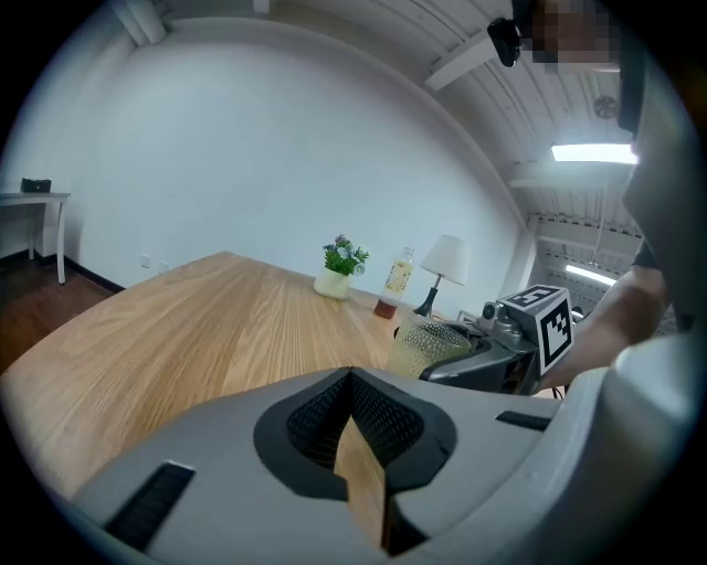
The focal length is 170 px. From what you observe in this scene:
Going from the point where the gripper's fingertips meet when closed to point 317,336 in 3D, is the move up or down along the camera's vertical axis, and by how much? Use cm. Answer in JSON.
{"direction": "down", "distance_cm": 3.5}

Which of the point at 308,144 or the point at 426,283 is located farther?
the point at 426,283

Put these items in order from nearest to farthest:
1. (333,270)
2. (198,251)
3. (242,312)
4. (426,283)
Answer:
(242,312)
(333,270)
(198,251)
(426,283)

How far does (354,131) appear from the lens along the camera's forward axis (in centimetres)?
91.1

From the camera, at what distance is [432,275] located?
1.416 meters

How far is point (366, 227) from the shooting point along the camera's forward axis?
44.28 inches

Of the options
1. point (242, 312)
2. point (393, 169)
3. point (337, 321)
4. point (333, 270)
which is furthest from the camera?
point (393, 169)

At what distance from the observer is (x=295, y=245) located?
3.378ft

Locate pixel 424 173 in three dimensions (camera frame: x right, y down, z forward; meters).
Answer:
(0.563, -0.815, 1.121)

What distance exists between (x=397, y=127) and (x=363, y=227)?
0.824 m

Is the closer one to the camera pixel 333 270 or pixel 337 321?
pixel 337 321

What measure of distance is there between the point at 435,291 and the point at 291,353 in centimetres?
59.0

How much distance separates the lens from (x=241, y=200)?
2.804ft

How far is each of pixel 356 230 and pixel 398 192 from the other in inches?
16.74

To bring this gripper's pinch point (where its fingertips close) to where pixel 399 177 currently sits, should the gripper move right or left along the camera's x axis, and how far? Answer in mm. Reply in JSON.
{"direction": "right", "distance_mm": 329}

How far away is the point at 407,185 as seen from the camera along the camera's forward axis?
1113 mm

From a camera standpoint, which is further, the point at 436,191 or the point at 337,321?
the point at 436,191

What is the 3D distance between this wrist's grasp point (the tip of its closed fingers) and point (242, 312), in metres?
0.201

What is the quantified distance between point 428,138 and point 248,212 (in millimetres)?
1452

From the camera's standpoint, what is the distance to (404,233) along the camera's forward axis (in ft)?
3.996

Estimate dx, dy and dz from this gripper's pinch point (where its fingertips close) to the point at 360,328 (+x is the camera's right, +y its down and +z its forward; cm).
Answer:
(0.7, 4.7, 20.9)

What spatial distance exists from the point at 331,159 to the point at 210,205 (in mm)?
825

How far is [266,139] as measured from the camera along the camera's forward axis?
79.7 centimetres

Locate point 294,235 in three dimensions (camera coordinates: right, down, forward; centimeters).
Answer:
(-37.3, -26.8, 101.1)

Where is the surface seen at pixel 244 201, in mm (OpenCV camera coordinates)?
(-664, -468, 864)

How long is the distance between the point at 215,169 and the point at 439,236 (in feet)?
5.668

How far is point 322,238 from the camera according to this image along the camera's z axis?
3.504 ft
